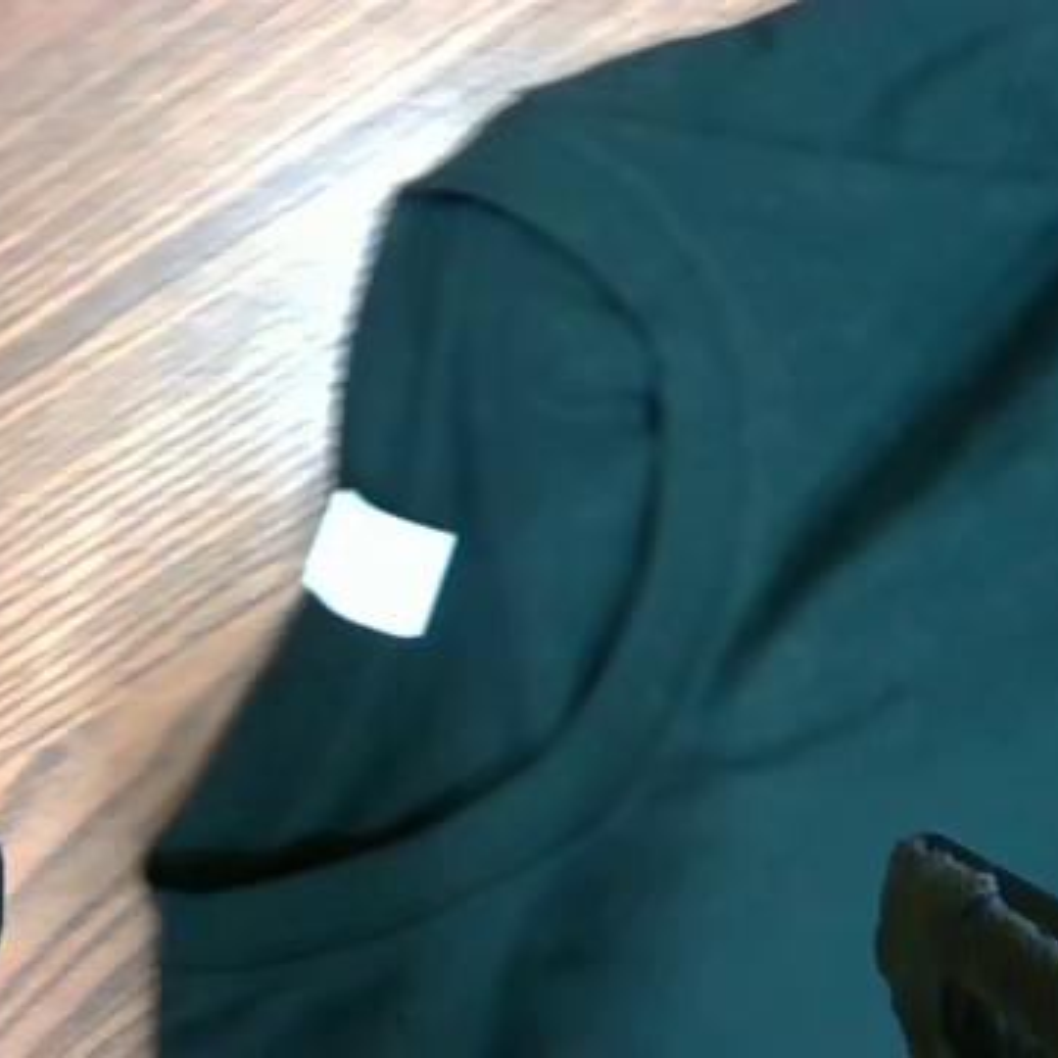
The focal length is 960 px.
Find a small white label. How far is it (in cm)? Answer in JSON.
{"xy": [380, 556], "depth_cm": 24.1}
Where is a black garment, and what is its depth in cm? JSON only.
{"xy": [865, 383], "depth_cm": 24.2}
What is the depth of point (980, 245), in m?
0.243
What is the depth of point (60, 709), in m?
0.241
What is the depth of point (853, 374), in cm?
24.2
